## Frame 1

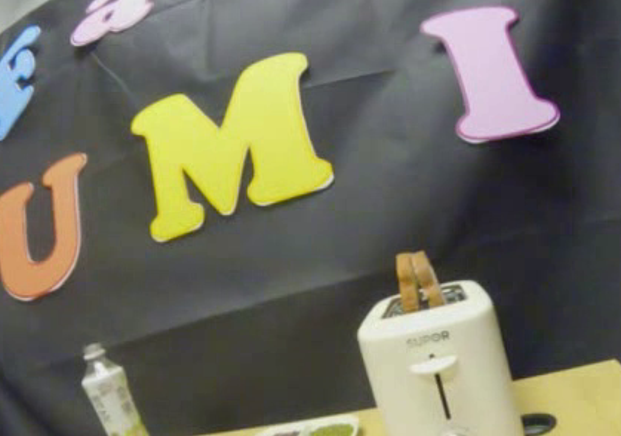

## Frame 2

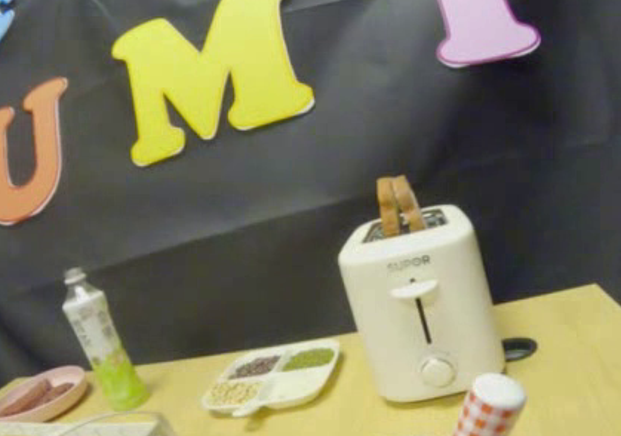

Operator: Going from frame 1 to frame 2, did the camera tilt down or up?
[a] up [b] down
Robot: [b]
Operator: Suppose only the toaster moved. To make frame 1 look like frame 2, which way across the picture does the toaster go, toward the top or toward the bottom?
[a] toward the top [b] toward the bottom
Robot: [a]
